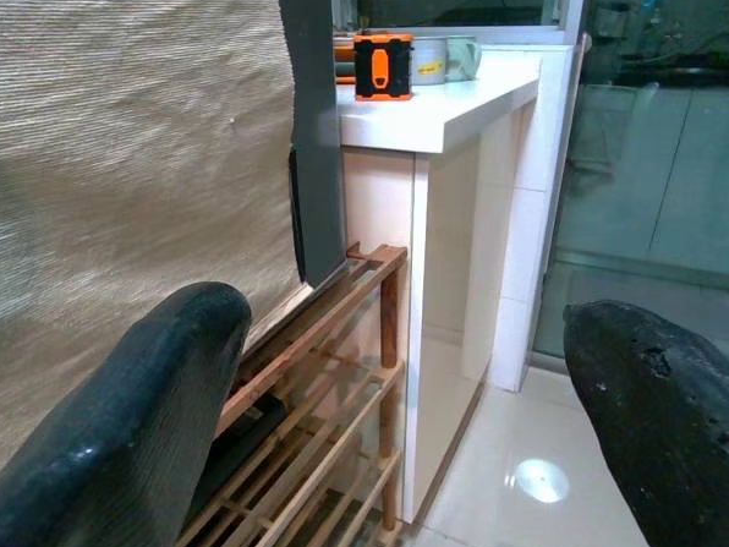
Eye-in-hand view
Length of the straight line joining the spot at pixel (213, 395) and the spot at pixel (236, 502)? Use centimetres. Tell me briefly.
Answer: That's roughly 47.1 centimeters.
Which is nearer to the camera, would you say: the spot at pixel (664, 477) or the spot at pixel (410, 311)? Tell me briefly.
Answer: The spot at pixel (664, 477), it seems.
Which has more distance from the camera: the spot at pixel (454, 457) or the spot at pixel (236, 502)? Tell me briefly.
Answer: That's the spot at pixel (454, 457).
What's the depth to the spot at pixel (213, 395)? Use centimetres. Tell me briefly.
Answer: The depth is 8.5 centimeters.
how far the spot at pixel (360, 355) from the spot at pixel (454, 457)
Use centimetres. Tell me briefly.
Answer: I get 46.7 centimeters.
